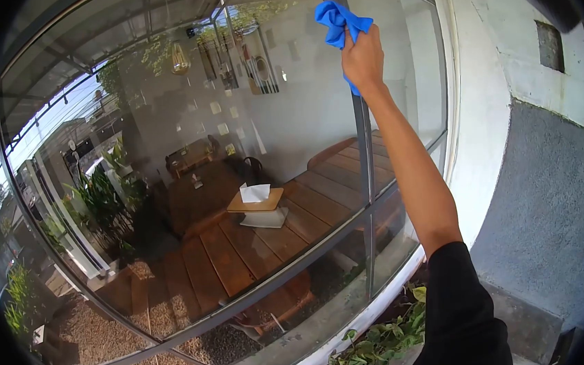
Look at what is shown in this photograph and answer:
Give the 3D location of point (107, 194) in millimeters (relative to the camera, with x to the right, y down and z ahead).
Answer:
(-3092, 236, 2526)

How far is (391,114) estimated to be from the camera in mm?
276

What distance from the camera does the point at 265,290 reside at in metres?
0.392

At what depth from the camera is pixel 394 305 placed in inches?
43.89

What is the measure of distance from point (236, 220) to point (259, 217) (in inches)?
5.33

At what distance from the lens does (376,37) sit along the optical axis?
0.267 m

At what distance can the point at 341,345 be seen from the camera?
839mm

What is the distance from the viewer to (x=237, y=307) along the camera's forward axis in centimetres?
36.9

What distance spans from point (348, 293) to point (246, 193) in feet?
2.195

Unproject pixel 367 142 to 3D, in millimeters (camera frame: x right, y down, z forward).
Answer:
(163, -85, 430)

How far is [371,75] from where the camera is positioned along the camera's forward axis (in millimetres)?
280

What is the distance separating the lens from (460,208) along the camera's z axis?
100.8cm

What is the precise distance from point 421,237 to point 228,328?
2.008 meters

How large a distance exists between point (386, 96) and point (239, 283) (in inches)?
24.21

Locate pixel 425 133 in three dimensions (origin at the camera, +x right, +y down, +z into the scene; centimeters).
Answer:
(61.3, -22.4, 81.5)

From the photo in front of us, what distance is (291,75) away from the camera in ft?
5.978
